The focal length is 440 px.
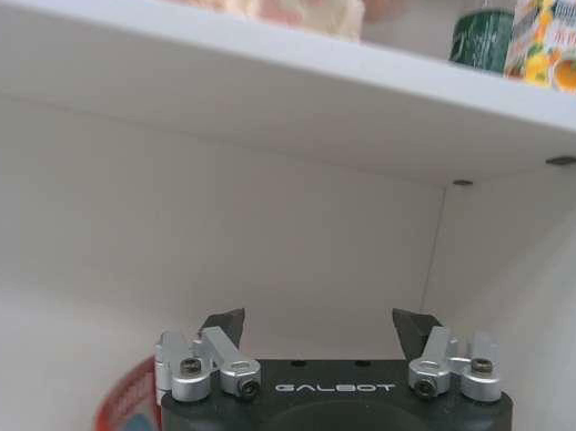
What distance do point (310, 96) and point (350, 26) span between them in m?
0.041

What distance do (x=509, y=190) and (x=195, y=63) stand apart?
239 millimetres

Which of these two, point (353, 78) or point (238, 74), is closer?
point (353, 78)

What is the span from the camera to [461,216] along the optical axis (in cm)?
39.1

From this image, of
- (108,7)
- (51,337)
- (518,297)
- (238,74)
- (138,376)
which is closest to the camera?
(108,7)

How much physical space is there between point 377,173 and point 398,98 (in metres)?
0.229

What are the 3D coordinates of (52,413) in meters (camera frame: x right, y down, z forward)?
(-0.229, 0.193, 0.421)

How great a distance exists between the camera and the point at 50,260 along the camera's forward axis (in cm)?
42.3

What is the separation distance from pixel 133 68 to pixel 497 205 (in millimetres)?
274

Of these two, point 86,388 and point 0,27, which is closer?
point 0,27

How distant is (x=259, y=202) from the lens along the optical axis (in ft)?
1.413

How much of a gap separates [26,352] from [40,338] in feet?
0.064

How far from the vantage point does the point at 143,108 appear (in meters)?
0.350

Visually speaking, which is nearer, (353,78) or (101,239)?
(353,78)

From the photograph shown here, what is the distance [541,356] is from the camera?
0.797ft

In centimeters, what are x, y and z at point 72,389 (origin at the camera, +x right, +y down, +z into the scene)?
(-21.0, 17.0, 42.2)

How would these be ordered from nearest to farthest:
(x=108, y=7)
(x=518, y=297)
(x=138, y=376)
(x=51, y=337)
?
1. (x=108, y=7)
2. (x=518, y=297)
3. (x=138, y=376)
4. (x=51, y=337)

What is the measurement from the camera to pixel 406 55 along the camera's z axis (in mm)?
198

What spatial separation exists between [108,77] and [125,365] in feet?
0.920

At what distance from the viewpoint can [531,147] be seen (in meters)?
0.241

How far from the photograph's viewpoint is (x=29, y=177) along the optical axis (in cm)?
42.3

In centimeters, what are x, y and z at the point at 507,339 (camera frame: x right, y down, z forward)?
(14.4, 8.2, 27.8)

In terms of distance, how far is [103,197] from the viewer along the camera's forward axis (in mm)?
425
